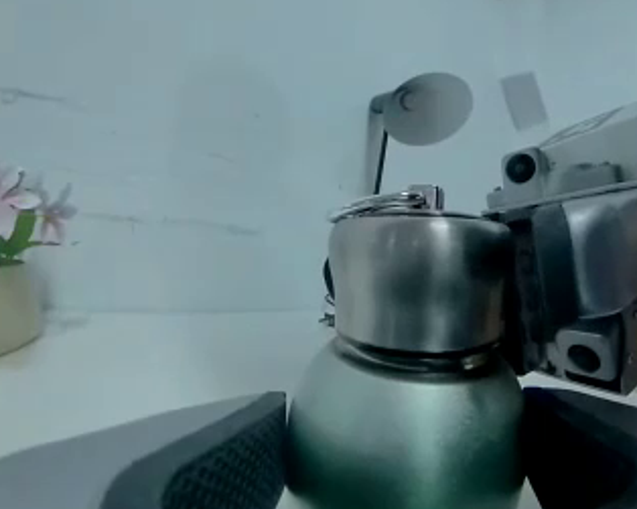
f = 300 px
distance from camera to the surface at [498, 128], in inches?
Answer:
about 35 in
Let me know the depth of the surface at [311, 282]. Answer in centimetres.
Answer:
about 59 cm
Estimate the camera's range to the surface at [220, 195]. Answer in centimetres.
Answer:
about 50 cm
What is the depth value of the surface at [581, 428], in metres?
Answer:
about 0.05 m
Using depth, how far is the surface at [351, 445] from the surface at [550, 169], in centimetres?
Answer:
about 17 cm
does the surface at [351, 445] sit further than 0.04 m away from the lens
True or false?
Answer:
true
